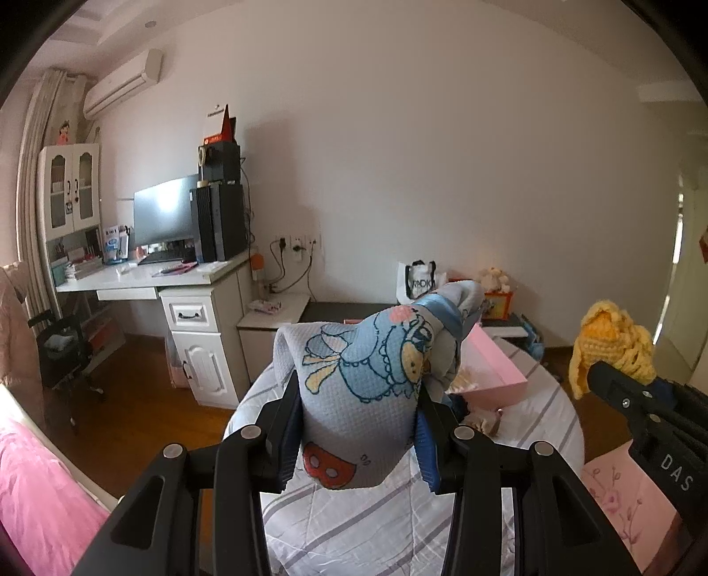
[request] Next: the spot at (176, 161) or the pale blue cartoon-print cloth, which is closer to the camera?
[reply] pale blue cartoon-print cloth
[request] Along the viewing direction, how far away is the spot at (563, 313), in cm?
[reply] 165.7
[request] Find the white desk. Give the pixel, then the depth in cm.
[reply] (146, 277), 105.0 cm
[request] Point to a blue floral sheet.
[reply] Not in frame.
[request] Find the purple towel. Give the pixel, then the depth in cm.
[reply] Not in view.
